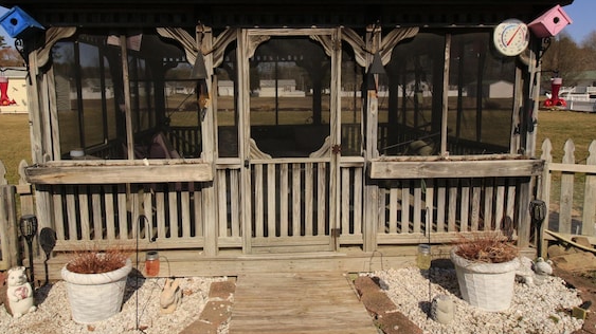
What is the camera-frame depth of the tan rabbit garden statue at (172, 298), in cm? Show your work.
Opposite edges: (172, 279), (170, 313)
True size parallel to the image plane ≈ 31.2 cm
Size in pixels = √((172 - 170)² + (313 - 279)²) = 34 px
Focal length ≈ 420 px
Distance = focal length · true size / size in pixels = 420 · 31.2 / 34 = 385.4 cm
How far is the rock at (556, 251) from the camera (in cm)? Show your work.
Opposite edges: (547, 251), (566, 251)
True size parallel to the image plane ≈ 23.4 cm
Size in pixels = 566 - 547 = 19 px
Distance = focal length · true size / size in pixels = 420 · 23.4 / 19 = 517.3 cm
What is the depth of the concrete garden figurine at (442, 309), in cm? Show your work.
Opposite edges: (443, 294), (443, 324)
True size parallel to the image plane ≈ 26.1 cm
Size in pixels = 324 - 294 = 30 px
Distance = focal length · true size / size in pixels = 420 · 26.1 / 30 = 365.4 cm
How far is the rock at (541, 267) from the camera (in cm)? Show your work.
Opposite edges: (533, 268), (553, 268)
True size parallel to the image plane ≈ 21.0 cm
Size in pixels = 553 - 533 = 20 px
Distance = focal length · true size / size in pixels = 420 · 21.0 / 20 = 441.0 cm
